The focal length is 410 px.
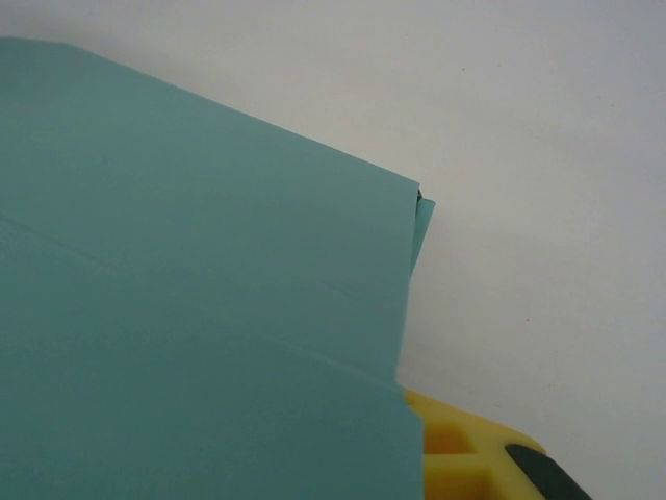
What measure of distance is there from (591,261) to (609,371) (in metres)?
0.052

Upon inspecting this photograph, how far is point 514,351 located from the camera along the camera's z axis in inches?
6.26

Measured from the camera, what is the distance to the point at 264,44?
233mm

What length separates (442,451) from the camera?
74 mm

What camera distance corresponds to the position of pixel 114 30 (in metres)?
0.220

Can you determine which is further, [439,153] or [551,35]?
[551,35]

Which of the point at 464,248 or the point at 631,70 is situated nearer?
the point at 464,248

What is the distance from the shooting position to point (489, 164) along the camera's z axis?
21.0cm

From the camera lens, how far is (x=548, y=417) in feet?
0.484

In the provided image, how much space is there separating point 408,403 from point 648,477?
125 millimetres

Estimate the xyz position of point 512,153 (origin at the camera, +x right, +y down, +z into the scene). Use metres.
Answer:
(0.095, -0.051, 0.217)

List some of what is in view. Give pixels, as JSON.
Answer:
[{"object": "teal card", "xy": [198, 313]}]

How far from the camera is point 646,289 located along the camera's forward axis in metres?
0.184

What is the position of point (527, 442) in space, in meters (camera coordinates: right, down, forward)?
(0.031, 0.031, 0.066)

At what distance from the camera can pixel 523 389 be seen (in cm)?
15.2

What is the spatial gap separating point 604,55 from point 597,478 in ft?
0.884

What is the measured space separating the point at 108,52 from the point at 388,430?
0.233 meters

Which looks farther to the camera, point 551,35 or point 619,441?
point 551,35
